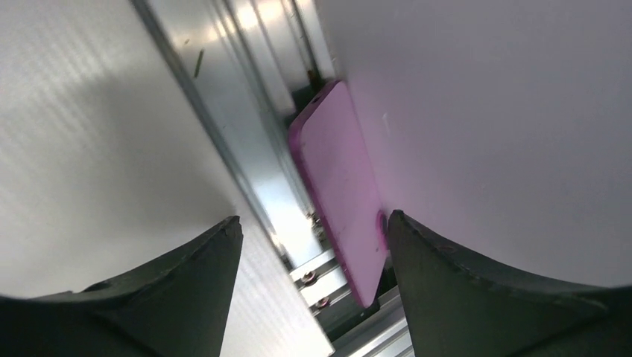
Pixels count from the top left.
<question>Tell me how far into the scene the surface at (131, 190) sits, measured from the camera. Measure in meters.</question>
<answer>0.13 meters</answer>
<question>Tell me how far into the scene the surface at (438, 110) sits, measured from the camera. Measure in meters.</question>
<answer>0.14 meters</answer>
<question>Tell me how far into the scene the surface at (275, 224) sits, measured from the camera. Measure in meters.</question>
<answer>0.19 meters</answer>
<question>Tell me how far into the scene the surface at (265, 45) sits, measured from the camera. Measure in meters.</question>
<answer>0.15 meters</answer>
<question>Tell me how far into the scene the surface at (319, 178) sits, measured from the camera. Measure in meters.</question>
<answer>0.17 meters</answer>
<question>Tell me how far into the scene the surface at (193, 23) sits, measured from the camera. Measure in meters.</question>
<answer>0.13 meters</answer>
